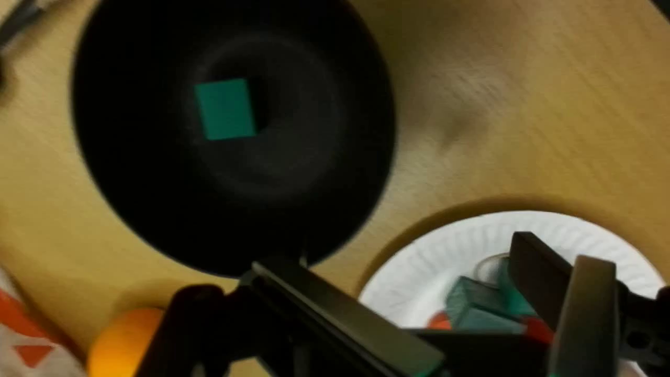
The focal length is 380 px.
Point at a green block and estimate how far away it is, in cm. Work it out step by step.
Pixel: (226, 113)
Endpoints: (220, 81), (231, 138)
Apparent size = √((231 - 220)² + (138 - 81)²) = 58 px
True size ≈ 3.3 cm
Depth = focal length × true size / apparent size = 380 × 3.3 / 58 = 21.6 cm
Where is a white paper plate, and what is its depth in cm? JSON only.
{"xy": [405, 291], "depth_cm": 28.2}
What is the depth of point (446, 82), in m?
0.236
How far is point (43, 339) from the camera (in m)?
0.331
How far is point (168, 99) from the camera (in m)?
0.245
